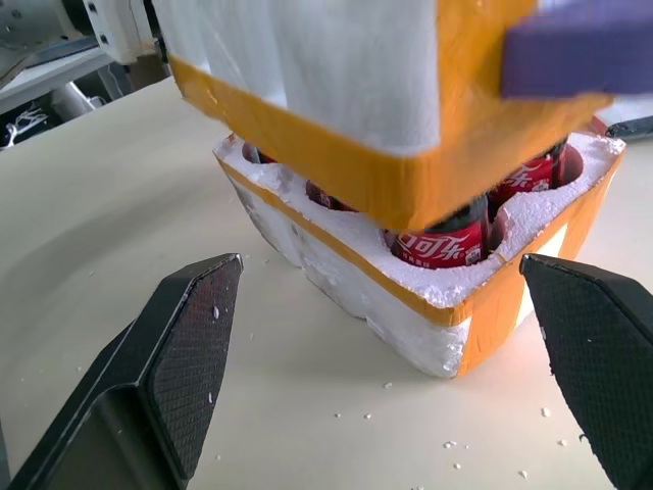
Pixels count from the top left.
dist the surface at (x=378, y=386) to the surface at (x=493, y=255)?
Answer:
Approximately 118 mm.
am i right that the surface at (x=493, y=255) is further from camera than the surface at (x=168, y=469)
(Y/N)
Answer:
Y
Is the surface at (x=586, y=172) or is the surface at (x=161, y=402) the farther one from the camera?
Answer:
That would be the surface at (x=586, y=172).
